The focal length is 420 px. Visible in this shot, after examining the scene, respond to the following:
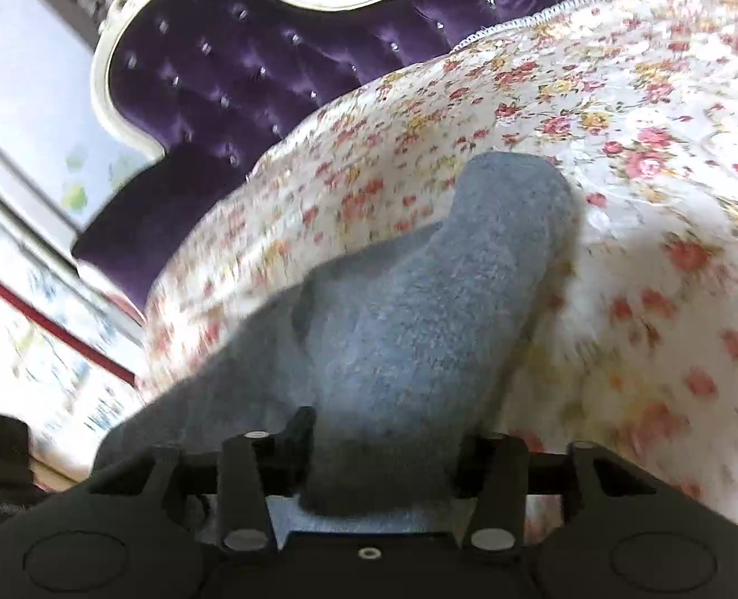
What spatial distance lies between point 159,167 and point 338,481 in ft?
2.62

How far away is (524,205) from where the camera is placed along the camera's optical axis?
14.9 cm

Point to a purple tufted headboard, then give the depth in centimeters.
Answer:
[255, 66], 67.7 centimeters

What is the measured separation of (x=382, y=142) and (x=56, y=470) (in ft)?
4.66

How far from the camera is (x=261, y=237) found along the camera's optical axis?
45.2cm

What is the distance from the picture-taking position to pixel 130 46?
63.9 centimetres

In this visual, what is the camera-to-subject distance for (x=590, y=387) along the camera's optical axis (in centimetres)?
13.9

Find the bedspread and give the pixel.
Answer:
(676,177)

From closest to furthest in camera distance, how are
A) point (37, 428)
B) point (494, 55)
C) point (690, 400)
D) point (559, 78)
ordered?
1. point (690, 400)
2. point (559, 78)
3. point (494, 55)
4. point (37, 428)

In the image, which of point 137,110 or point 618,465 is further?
point 137,110

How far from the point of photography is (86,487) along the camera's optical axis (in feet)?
0.19

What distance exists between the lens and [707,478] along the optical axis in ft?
0.30

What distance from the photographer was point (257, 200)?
56.6cm

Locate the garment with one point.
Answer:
(423, 301)

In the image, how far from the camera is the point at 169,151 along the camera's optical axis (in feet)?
2.42

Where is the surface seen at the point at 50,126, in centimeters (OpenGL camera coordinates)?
(-72.1, 40.6, -68.6)

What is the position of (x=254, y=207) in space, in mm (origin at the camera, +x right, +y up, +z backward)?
(-155, 126, -545)

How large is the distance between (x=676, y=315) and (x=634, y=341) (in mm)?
22

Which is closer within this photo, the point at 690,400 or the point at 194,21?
the point at 690,400

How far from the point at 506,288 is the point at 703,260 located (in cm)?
10.4
